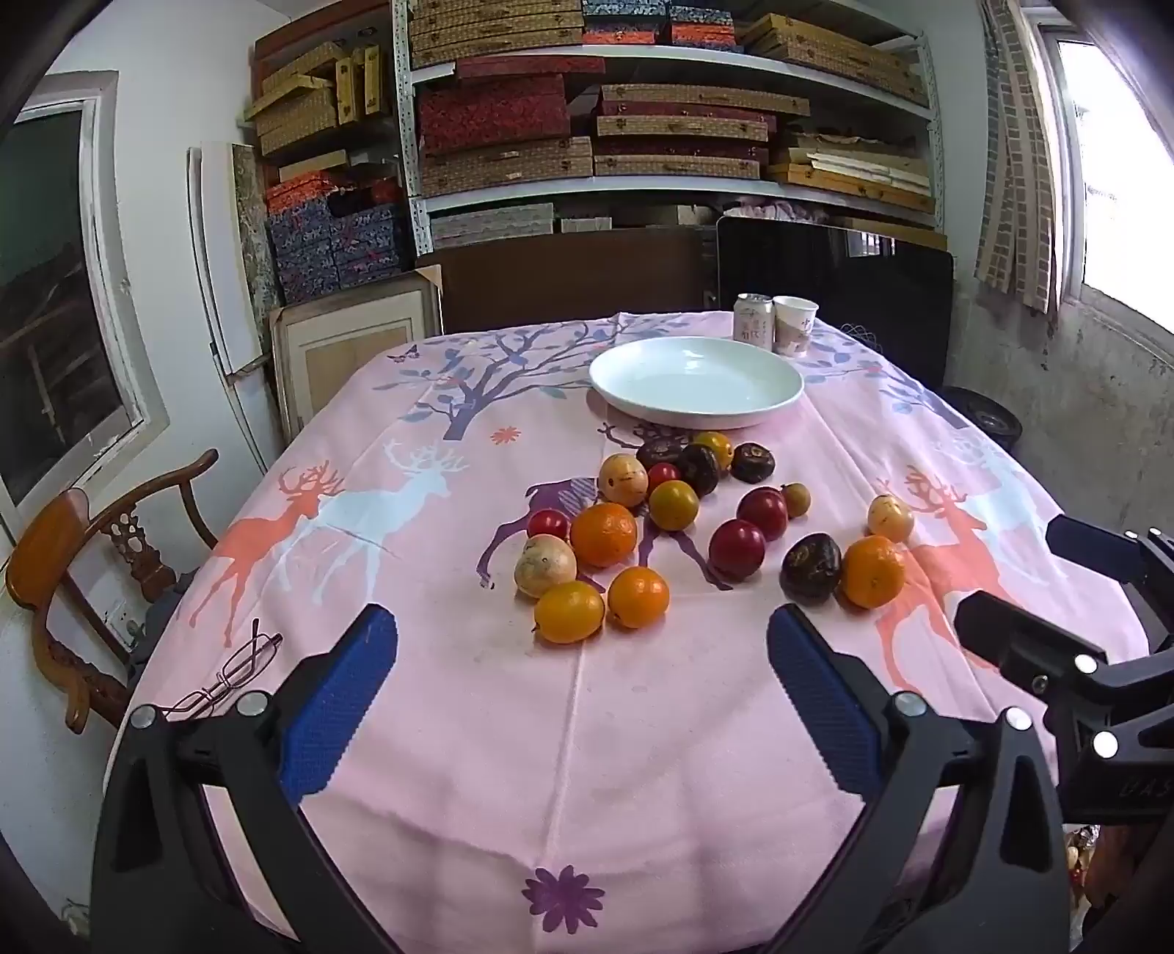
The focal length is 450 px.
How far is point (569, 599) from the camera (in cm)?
25.2
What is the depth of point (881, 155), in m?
1.01
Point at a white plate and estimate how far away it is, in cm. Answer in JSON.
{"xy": [679, 382], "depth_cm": 55.0}
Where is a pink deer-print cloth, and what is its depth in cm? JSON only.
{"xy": [617, 793], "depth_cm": 17.5}
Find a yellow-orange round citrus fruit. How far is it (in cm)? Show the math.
Location: (605, 528)
Edge pixels: (570, 534), (636, 534)
Size in the image = 636 - 570 = 66 px
True size ≈ 4.4 cm
Distance from the camera = focal length * true size / size in the image = 450 * 4.4 / 66 = 30.0 cm
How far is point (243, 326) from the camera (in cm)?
115.8
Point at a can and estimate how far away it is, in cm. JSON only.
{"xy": [752, 310], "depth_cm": 59.6}
